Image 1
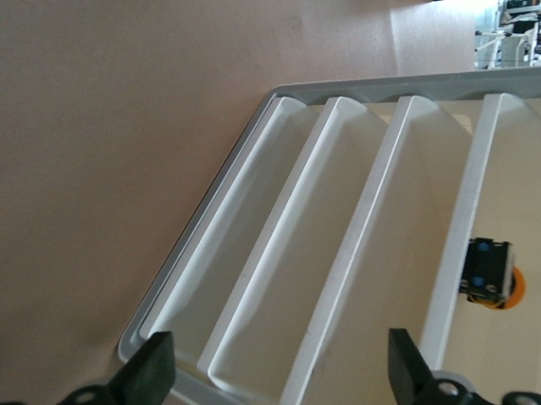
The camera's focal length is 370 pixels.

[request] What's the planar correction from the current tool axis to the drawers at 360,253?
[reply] 0.047 m right and 0.018 m up
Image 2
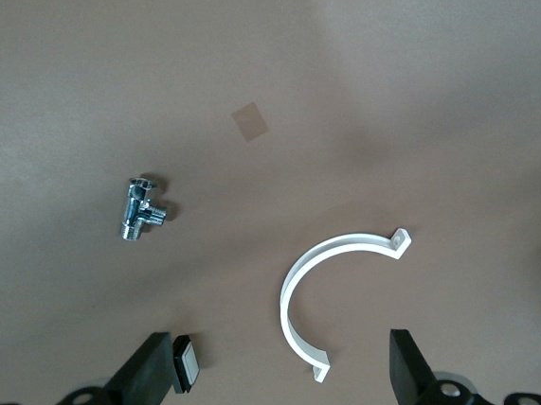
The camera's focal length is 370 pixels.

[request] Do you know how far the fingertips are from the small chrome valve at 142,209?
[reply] 0.232 m
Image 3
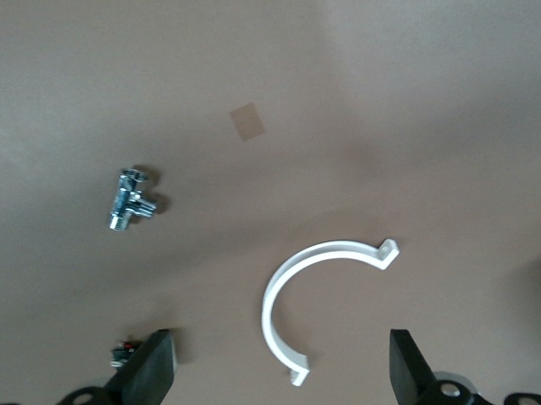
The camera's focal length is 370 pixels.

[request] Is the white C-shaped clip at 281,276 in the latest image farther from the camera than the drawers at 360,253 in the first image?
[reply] Yes
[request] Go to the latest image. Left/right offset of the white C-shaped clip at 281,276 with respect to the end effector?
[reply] 0.015 m left
